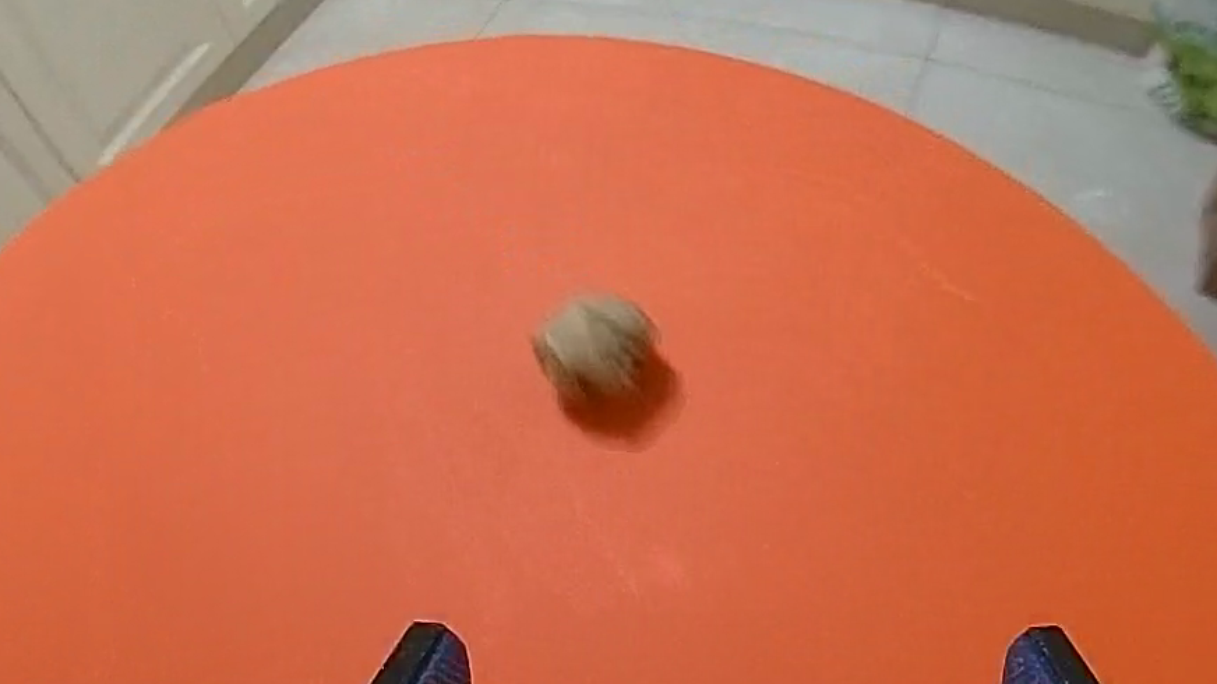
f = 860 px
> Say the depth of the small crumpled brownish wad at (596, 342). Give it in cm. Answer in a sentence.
The small crumpled brownish wad at (596, 342) sits 19.0 centimetres from the camera.
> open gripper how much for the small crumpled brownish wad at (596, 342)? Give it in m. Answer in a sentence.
The real width of the small crumpled brownish wad at (596, 342) is roughly 0.028 metres.
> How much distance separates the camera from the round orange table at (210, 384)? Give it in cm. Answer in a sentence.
The z-distance from the camera to the round orange table at (210, 384) is 22.0 centimetres.
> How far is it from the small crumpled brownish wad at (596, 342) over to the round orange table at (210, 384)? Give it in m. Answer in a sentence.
The Euclidean distance from the small crumpled brownish wad at (596, 342) to the round orange table at (210, 384) measures 0.127 metres.
